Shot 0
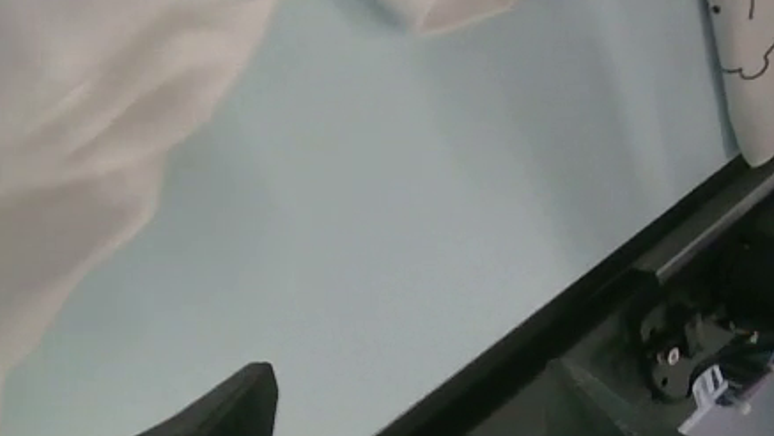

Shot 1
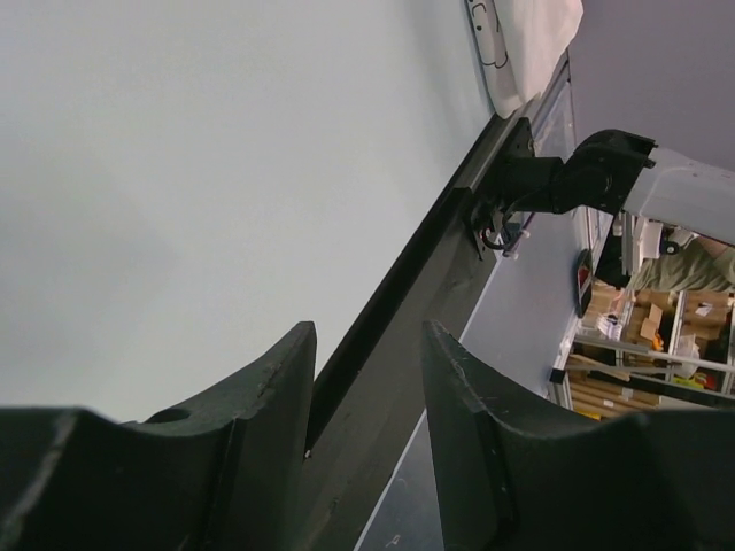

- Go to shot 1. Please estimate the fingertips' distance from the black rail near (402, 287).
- 0.258 m
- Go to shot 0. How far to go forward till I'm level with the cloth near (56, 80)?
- 0.120 m
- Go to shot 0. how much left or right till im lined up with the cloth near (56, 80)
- Left by 0.117 m
